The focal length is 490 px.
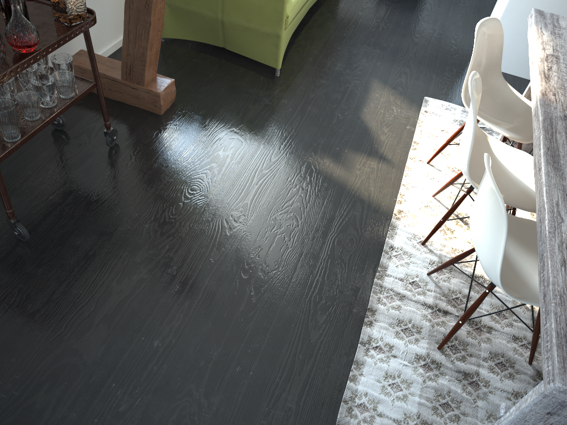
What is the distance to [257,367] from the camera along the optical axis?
6.16 ft

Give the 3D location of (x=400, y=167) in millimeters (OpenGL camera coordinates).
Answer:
(680, 259, -2858)

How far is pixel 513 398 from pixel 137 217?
177 cm

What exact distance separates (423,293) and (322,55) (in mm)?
2131

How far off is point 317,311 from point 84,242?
3.48ft

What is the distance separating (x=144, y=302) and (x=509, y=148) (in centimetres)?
182

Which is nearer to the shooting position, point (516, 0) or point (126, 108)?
point (126, 108)

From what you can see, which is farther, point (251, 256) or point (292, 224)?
point (292, 224)

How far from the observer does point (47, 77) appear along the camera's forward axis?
2.12m

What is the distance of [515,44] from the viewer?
12.2ft

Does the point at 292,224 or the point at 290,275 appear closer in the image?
the point at 290,275

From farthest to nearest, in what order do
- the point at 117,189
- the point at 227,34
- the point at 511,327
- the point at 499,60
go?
the point at 227,34
the point at 499,60
the point at 117,189
the point at 511,327

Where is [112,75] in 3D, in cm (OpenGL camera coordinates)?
(-98, 78, -282)

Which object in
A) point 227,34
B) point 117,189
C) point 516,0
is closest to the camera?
point 117,189

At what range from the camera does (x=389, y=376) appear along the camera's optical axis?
6.29ft

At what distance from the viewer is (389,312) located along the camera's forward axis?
2128 millimetres

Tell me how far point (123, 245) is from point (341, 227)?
3.39 feet

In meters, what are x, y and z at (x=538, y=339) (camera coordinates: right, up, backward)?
(1.02, -0.50, -1.97)

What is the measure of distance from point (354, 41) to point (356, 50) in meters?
0.14

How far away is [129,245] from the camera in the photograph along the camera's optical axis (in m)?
2.19

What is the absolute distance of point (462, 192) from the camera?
277 centimetres

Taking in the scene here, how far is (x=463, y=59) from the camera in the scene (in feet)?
13.0

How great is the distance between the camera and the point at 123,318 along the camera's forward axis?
1939 millimetres
